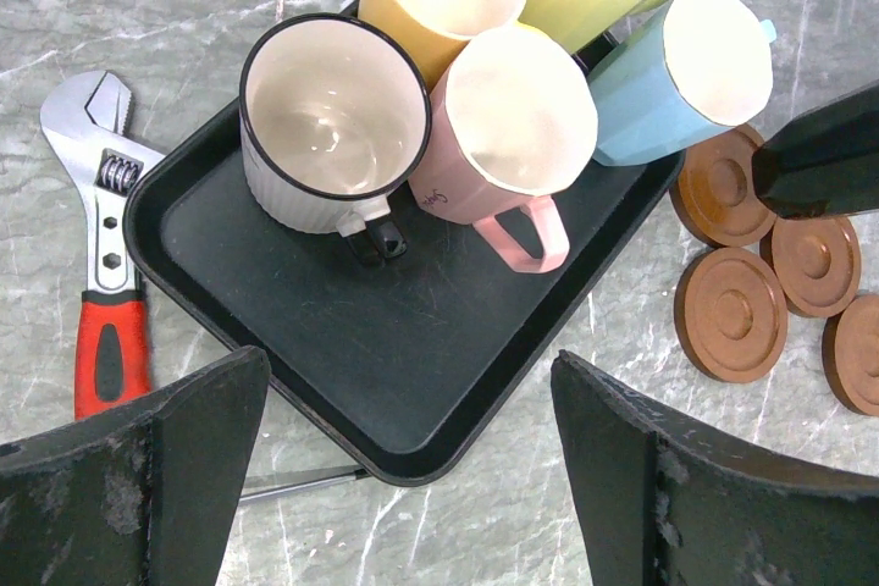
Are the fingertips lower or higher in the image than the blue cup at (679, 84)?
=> Lower.
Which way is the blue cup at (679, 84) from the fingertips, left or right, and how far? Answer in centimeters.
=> 14.2 cm to the right.
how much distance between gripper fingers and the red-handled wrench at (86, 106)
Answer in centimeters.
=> 25.4 cm.
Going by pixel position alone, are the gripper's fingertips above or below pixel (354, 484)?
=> Above.
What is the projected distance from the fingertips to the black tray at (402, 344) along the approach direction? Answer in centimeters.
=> 11.0 cm.
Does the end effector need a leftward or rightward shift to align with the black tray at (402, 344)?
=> Left.
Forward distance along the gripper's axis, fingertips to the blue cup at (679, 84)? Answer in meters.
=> 0.192 m.
